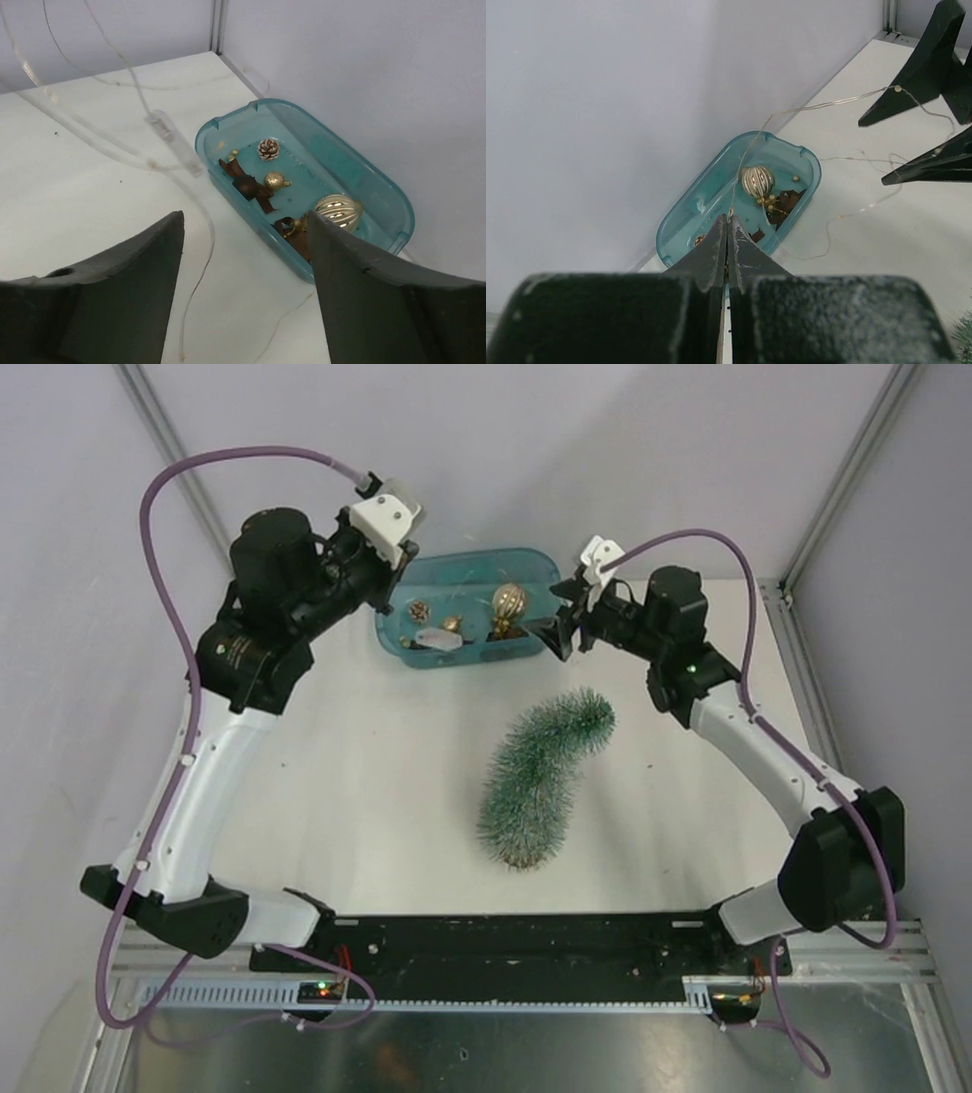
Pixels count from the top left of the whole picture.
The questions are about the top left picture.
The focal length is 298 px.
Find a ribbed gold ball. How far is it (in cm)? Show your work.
Location: (338, 210)
Edge pixels: (322, 199), (359, 220)
Span in the image = sqrt((359 - 322)^2 + (220 - 199)^2) = 43 px
Physical span: about 6.8 cm
Depth = focal length * physical span / span in the image = 298 * 6.8 / 43 = 47.1 cm
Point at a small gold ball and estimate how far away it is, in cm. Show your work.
Location: (276, 180)
Edge pixels: (268, 173), (282, 188)
Span in the image = sqrt((282 - 268)^2 + (188 - 173)^2) = 21 px
Physical span: about 3.8 cm
Depth = focal length * physical span / span in the image = 298 * 3.8 / 21 = 53.9 cm
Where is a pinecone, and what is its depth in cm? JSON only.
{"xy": [269, 149], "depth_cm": 58.2}
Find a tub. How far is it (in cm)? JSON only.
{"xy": [379, 182], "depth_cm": 52.7}
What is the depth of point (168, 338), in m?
0.390
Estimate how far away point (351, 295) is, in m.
0.086
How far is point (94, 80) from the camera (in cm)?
66.3
